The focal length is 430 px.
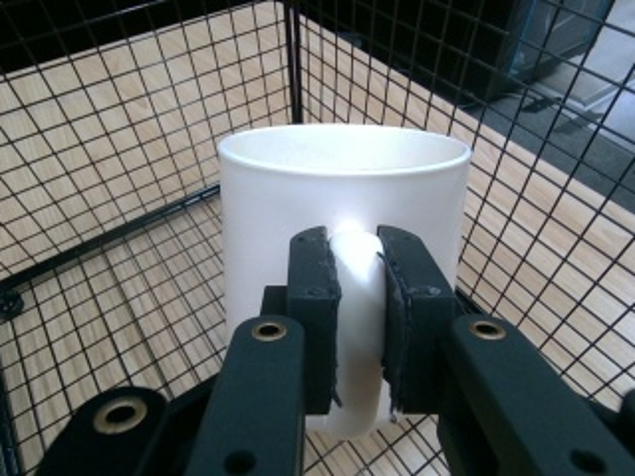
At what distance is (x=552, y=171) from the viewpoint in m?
0.28

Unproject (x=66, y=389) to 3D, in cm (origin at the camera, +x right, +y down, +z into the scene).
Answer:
(-11.4, 6.9, 19.4)

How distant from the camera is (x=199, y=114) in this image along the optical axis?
13.34 inches

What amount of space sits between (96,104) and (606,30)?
80.35 inches

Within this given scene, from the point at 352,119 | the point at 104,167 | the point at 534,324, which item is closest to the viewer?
the point at 534,324

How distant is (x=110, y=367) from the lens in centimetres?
20.0

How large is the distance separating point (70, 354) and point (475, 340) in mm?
203

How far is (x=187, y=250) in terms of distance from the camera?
9.64 inches

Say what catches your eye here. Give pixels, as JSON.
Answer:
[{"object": "white mug", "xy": [344, 199]}]

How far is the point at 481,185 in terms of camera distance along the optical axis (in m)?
0.28

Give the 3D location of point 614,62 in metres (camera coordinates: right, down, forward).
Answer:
(1.088, -0.645, 1.571)

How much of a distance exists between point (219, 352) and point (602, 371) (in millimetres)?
177

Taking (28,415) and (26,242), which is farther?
(26,242)

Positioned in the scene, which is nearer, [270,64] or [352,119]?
[352,119]

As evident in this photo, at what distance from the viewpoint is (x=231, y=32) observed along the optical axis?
16.93 inches

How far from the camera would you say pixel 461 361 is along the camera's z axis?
0.07m

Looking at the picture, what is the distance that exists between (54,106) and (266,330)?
1.213 feet

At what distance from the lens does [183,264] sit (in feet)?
0.78
